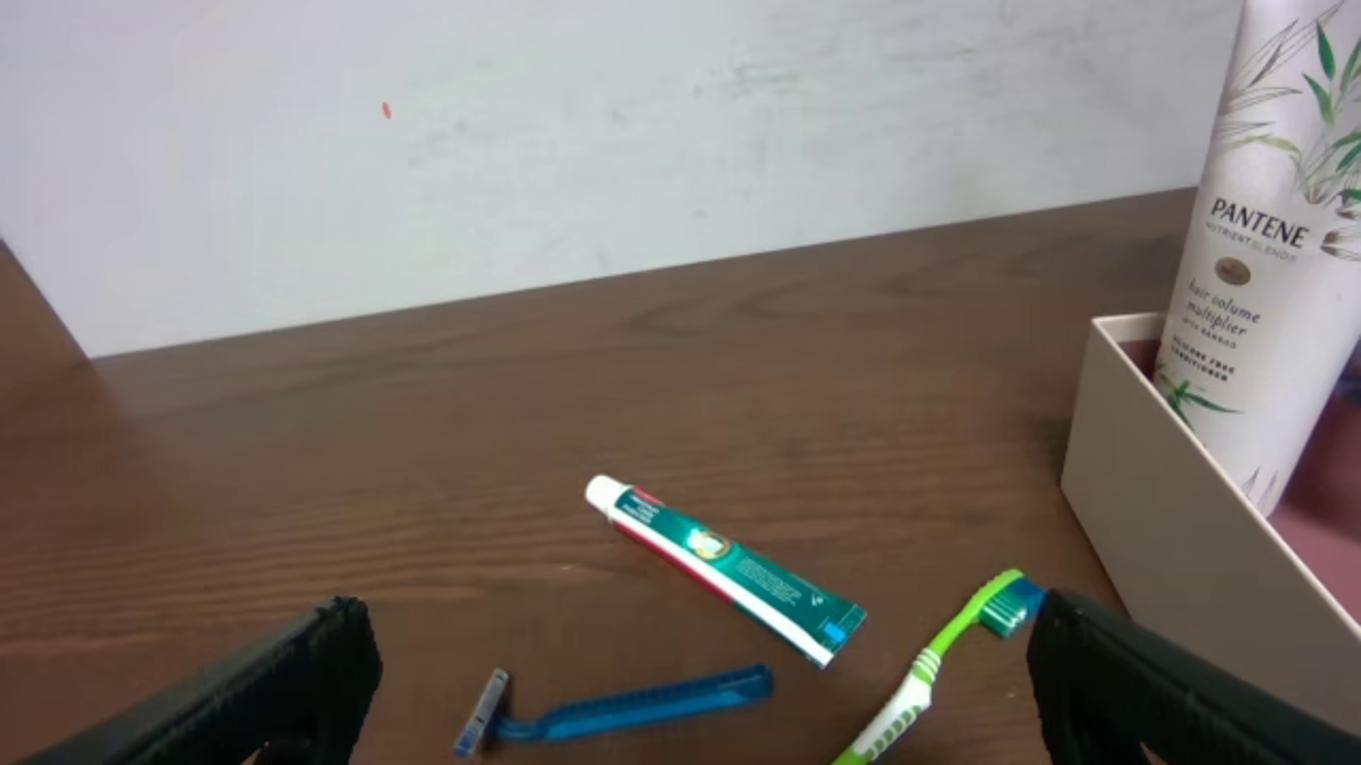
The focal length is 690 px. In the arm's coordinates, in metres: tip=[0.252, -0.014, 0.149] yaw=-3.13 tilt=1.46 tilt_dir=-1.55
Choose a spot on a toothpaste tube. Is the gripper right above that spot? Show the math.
Toothpaste tube: pixel (811, 617)
Where the gripper would land: below the picture
Offset right in the picture ≈ 0.031 m
Offset up in the picture ≈ 0.121 m
Picture right, in the arm's axes = (cos(yaw), sin(yaw)) = (cos(-3.13), sin(-3.13)) = (-1.000, -0.012)
Picture up, in the arm's axes = (-sin(yaw), cos(yaw)) = (0.012, -1.000)
Move = offset right × picture right + offset up × picture up = 0.031 × (-1.000, -0.012) + 0.121 × (0.012, -1.000) = (-0.030, -0.121) m
Goal = tip + move = (0.252, -0.014) + (-0.030, -0.121) = (0.222, -0.135) m
Distance to move = √((-0.030)² + (-0.121)²) = 0.125 m
Lined up (within 0.02 m)? 0.125 ≥ 0.02, so no
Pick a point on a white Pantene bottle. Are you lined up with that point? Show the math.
White Pantene bottle: pixel (1264, 315)
Where the gripper would land: below the picture
Offset right in the picture ≈ 0.176 m
Offset up in the picture ≈ 0.128 m
Picture right, in the arm's axes = (cos(yaw), sin(yaw)) = (cos(-3.13), sin(-3.13)) = (-1.000, -0.012)
Picture up, in the arm's axes = (-sin(yaw), cos(yaw)) = (0.012, -1.000)
Move = offset right × picture right + offset up × picture up = 0.176 × (-1.000, -0.012) + 0.128 × (0.012, -1.000) = (-0.174, -0.130) m
Goal = tip + move = (0.252, -0.014) + (-0.174, -0.130) = (0.078, -0.144) m
Distance to move = √((-0.174)² + (-0.130)²) = 0.217 m
Lined up (within 0.02 m)? 0.217 ≥ 0.02, so no
